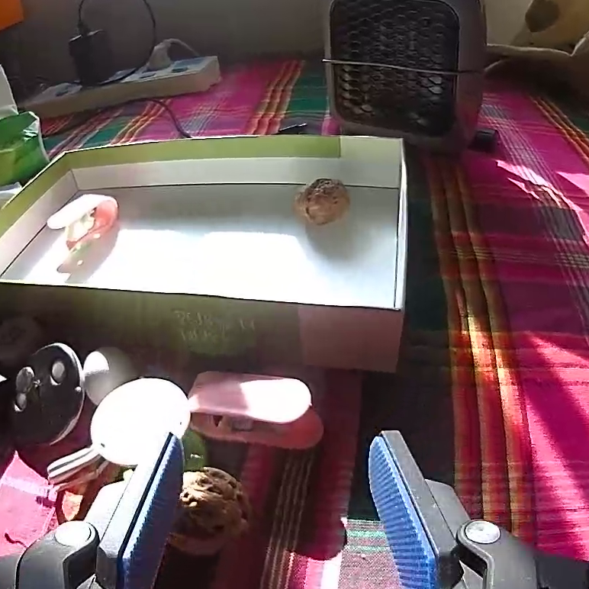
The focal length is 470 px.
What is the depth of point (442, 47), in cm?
25.0
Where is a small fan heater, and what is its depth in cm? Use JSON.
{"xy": [402, 56], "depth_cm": 26.9}
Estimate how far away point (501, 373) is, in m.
0.18
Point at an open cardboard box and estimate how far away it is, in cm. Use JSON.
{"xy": [352, 338], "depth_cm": 17.3}
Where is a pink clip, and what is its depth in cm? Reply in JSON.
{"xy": [257, 408], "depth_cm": 15.5}
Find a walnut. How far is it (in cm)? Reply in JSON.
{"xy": [322, 201], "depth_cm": 24.3}
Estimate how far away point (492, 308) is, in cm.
20.3
